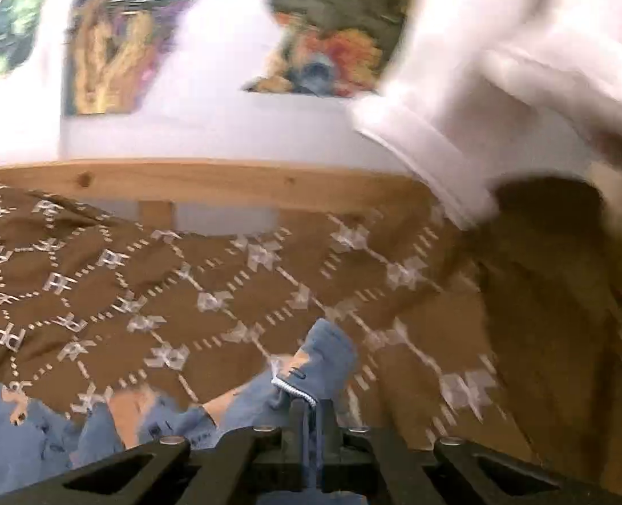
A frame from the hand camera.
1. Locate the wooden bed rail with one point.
(205, 186)
